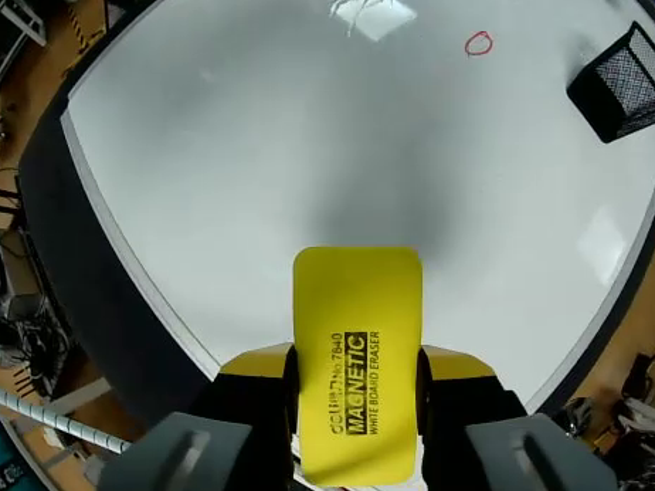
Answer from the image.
Between the yellow eraser at (x=356, y=312) and point (x=301, y=219), the greater distance from the camera belongs to point (x=301, y=219).
Between point (x=180, y=280) and point (x=365, y=365), the greater distance from the camera belongs to point (x=180, y=280).
The Euclidean distance from point (x=180, y=280) to the yellow eraser at (x=356, y=312) measures 16.9 centimetres.
The depth of point (x=584, y=233) is 18.9 centimetres.
The distance separating point (x=438, y=21) and point (x=584, y=233) is roughly 23.4 centimetres.
